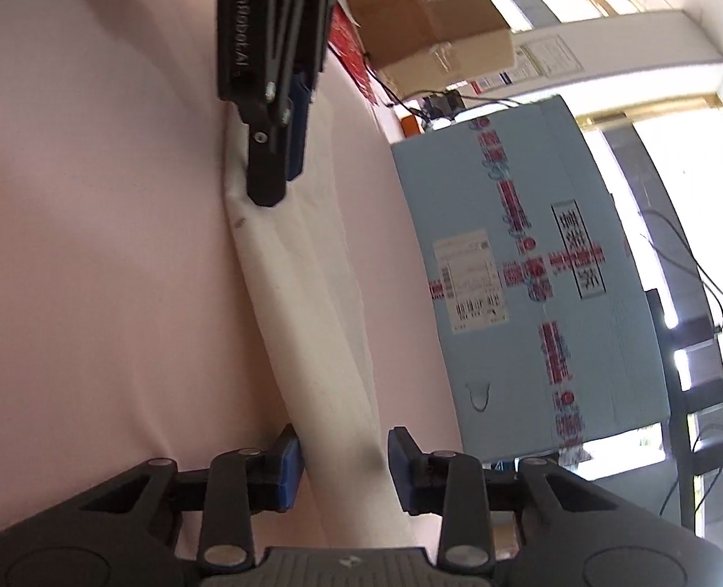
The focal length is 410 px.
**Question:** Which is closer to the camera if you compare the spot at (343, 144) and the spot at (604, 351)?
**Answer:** the spot at (343, 144)

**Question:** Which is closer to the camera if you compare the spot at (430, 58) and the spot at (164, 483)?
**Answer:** the spot at (164, 483)

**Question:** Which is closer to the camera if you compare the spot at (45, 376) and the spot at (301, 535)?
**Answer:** the spot at (45, 376)

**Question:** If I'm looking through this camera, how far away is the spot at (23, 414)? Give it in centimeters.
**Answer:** 6.9 cm

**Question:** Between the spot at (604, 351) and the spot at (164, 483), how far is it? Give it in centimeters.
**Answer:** 49.9 cm

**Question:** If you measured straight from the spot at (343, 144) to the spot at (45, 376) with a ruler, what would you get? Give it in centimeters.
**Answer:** 34.7 cm

